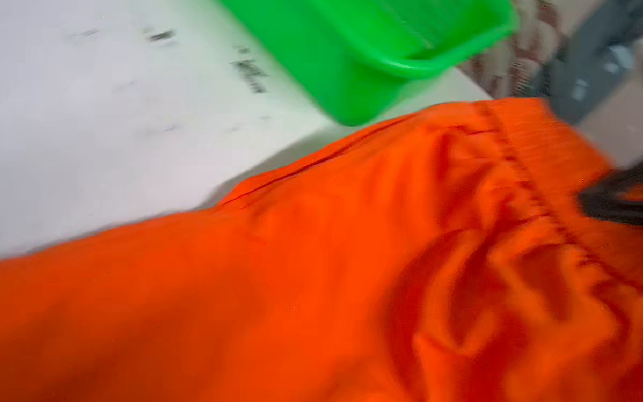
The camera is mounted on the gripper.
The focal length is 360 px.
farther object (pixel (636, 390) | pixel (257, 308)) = Pixel (257, 308).
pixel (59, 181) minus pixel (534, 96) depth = -11.9 inches.
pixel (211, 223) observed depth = 9.8 inches.
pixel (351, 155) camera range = 10.1 inches.
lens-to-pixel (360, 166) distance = 10.0 inches.
